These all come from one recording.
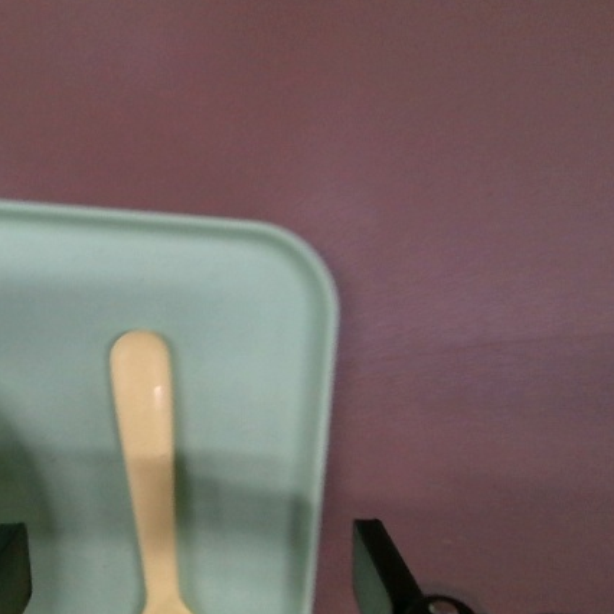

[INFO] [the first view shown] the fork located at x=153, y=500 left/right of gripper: Left.
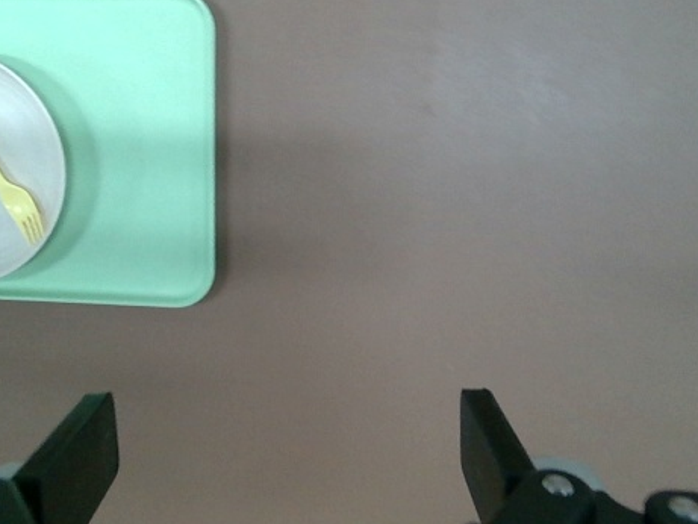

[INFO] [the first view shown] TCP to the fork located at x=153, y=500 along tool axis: 4.7 cm.
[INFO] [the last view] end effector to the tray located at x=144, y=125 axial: 33.8 cm.
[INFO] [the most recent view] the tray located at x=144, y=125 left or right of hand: Left.
